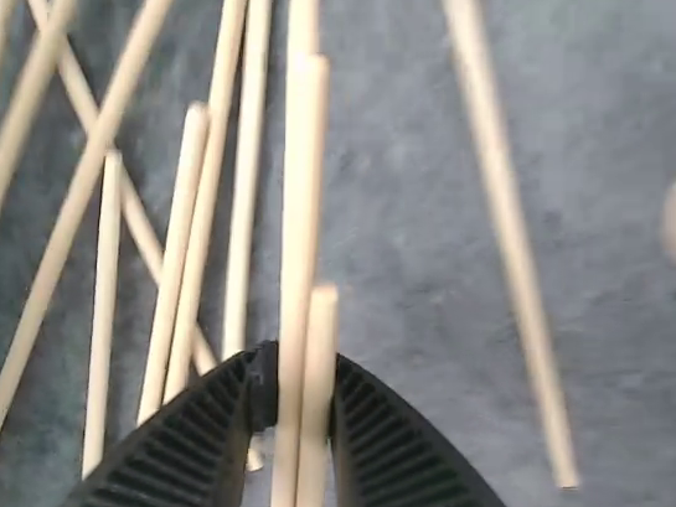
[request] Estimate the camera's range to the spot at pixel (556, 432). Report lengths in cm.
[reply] 18.1 cm
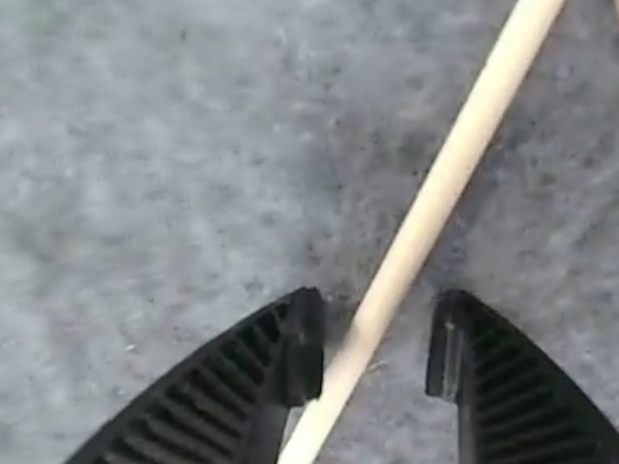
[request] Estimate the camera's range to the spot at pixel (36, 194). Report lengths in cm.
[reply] 12.2 cm
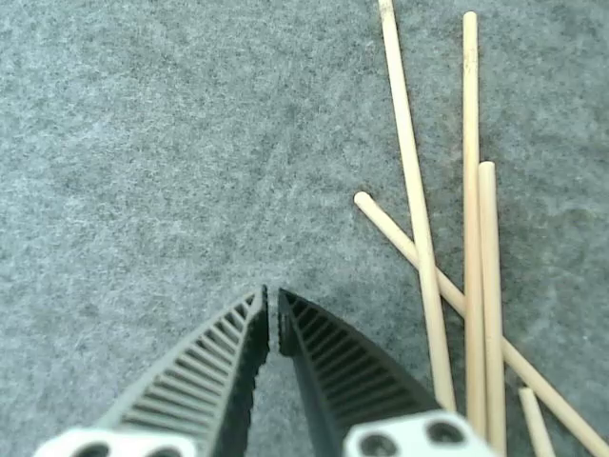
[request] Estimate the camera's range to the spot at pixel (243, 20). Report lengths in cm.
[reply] 18.4 cm
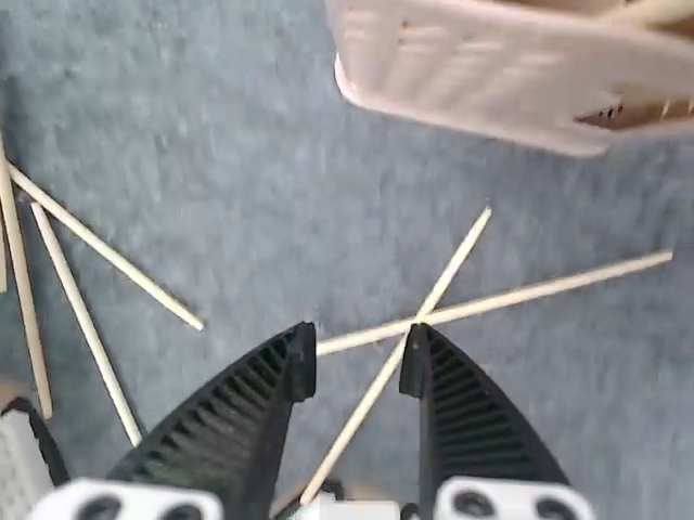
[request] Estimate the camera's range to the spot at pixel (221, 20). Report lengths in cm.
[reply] 24.6 cm
